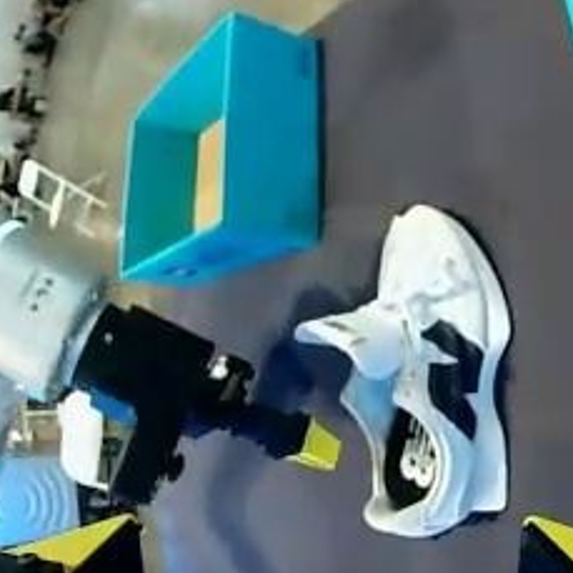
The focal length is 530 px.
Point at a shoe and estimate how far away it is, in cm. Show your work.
Position in the image: (429, 344)
Opposite edges: (380, 262), (474, 511)
Span in pixels = √((474 - 380)² + (511 - 262)²) = 266 px
Actual span ≈ 22.6 cm
Distance from the camera = focal length × actual span / span in pixels = 530 × 22.6 / 266 = 45.0 cm
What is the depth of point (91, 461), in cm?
186.5
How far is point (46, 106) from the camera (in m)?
6.318
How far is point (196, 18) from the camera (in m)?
3.000
